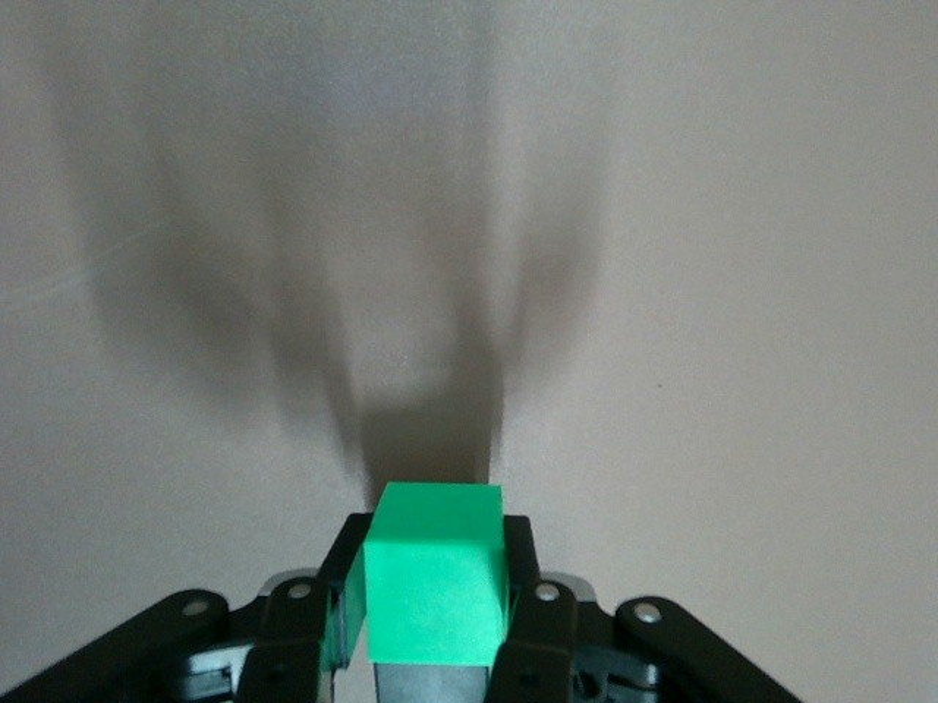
Prompt: Looking at the picture, what's the actual width of the green cube at column 434, row 593?
Response: I'd estimate 1.3 inches.

